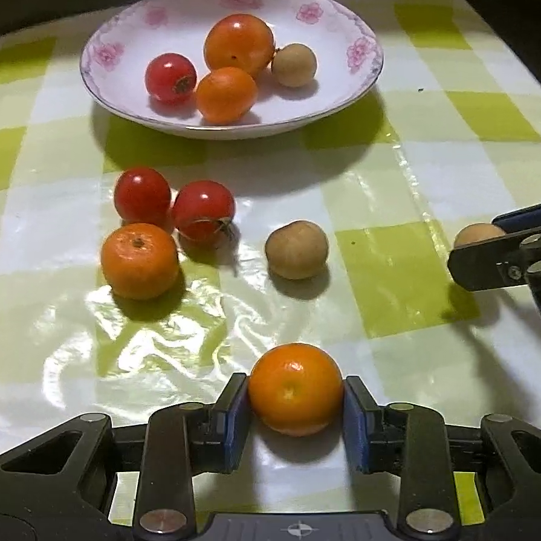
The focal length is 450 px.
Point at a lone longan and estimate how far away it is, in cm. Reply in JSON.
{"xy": [295, 249], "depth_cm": 18.6}
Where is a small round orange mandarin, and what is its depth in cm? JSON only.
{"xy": [295, 388], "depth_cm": 13.6}
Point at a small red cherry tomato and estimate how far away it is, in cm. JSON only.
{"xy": [170, 78], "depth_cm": 22.6}
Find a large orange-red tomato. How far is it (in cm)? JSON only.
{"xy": [238, 44], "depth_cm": 23.3}
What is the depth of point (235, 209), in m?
0.199
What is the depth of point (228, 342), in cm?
18.2
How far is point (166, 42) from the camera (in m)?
0.276
